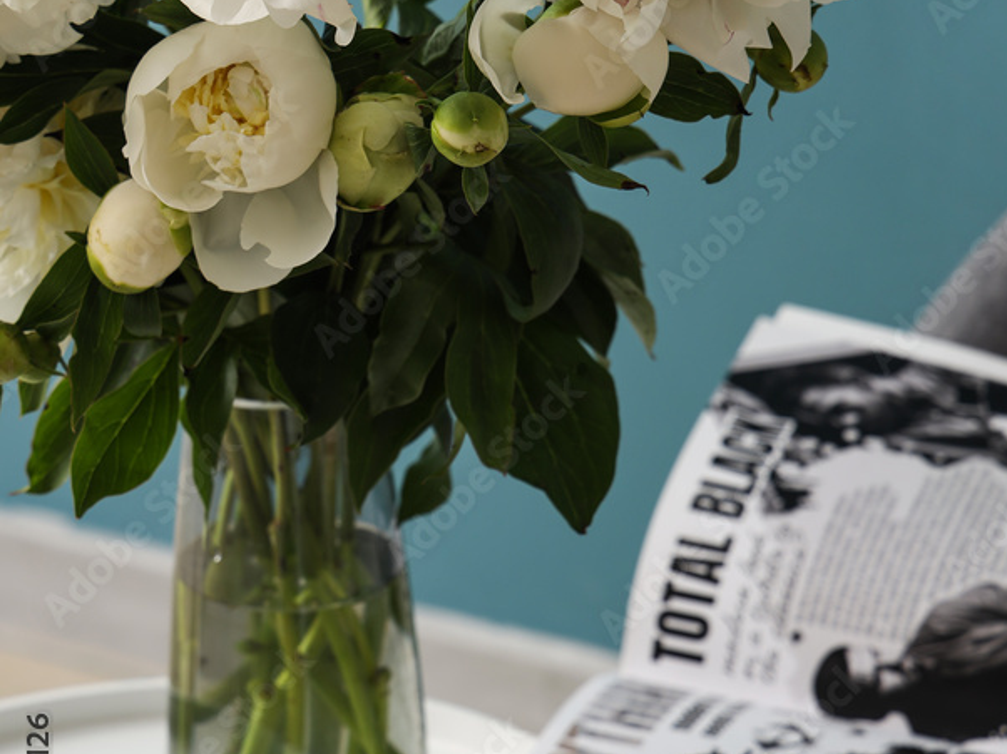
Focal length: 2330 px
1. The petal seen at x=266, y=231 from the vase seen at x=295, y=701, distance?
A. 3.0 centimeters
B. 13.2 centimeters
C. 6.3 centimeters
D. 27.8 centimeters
D
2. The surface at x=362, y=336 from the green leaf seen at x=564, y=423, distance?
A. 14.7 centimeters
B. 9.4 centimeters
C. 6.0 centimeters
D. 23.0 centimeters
B
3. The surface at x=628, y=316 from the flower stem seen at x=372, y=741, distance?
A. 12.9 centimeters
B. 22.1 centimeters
B
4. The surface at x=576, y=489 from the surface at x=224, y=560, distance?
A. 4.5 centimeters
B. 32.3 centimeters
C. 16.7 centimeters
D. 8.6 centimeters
C
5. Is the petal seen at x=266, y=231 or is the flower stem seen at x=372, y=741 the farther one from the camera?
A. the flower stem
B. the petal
A
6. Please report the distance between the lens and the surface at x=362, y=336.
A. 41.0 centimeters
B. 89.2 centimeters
B
